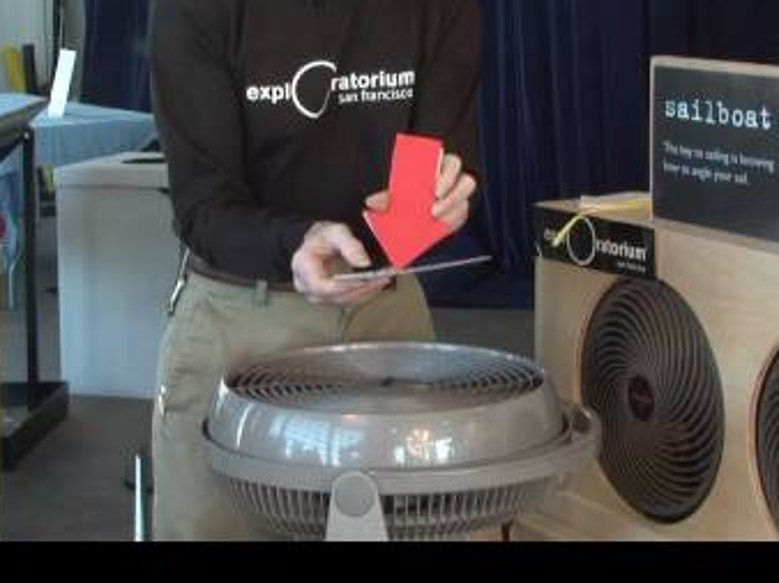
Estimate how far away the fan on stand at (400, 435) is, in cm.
148.2
